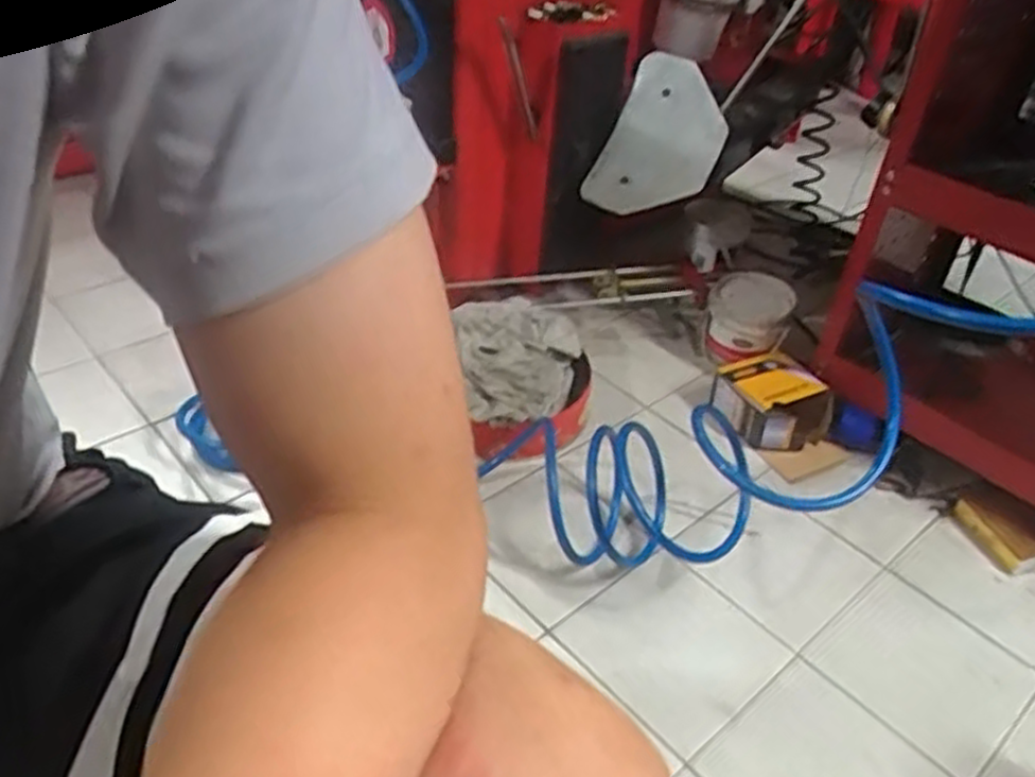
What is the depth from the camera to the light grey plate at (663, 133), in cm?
118.8
